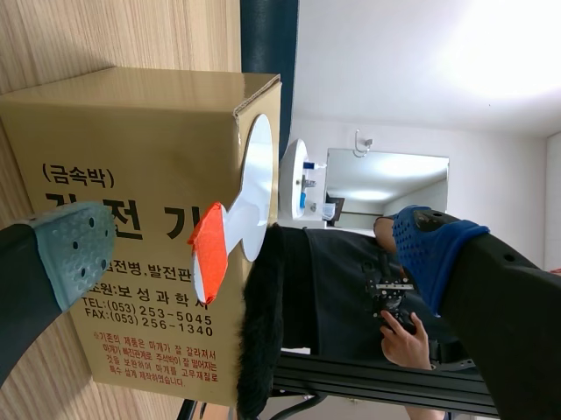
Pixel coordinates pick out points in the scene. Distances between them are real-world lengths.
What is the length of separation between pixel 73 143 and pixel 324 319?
0.956 meters

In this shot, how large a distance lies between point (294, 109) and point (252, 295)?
2.499 m

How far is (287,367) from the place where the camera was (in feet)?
2.621

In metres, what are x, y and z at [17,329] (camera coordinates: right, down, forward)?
(-0.066, 0.030, 0.084)

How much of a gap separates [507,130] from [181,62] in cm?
267.7

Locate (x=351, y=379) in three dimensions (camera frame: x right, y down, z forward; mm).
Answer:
(148, 390, 774)

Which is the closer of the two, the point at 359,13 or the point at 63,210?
the point at 63,210

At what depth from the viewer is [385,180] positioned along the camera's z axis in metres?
2.842

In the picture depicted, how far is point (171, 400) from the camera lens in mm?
356

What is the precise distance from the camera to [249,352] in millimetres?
171

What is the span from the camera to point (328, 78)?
6.636ft

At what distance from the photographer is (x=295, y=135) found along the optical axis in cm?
269.7

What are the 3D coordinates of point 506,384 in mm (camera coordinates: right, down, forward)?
(47, 38, 72)

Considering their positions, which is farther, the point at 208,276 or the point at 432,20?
the point at 432,20

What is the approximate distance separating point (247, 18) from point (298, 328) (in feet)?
2.761

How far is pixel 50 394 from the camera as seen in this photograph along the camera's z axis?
0.182m

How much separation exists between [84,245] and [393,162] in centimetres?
272.3

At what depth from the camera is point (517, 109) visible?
81.49 inches

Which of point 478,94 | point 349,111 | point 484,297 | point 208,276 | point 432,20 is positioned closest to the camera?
point 484,297

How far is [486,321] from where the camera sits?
78 mm

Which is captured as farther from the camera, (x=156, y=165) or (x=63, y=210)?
(x=156, y=165)

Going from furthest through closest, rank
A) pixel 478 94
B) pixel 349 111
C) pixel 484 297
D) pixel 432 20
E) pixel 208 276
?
pixel 349 111 > pixel 478 94 > pixel 432 20 > pixel 208 276 > pixel 484 297

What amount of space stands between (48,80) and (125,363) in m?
0.159
